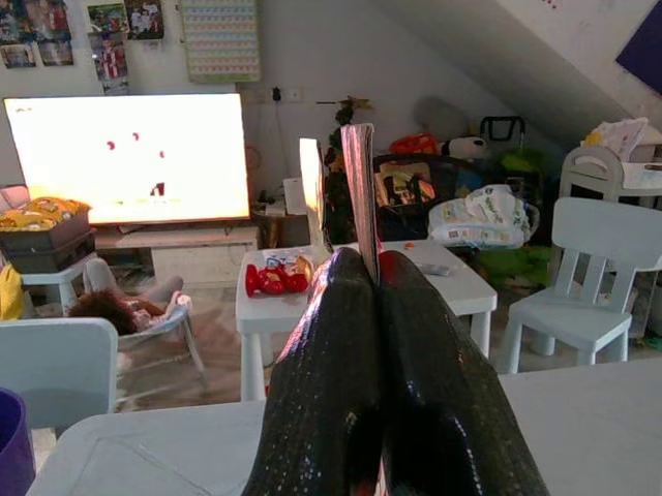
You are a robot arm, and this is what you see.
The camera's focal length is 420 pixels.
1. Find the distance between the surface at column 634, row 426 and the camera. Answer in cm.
It's about 33.5 cm away.
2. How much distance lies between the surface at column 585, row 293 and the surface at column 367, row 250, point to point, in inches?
62.9 in
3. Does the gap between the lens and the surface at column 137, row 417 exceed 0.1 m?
Yes
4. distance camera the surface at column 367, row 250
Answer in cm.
8.6 cm or so.
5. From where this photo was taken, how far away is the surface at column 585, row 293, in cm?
Somewhere near 141.7 cm.
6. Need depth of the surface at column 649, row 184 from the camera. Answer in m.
Around 1.399 m.
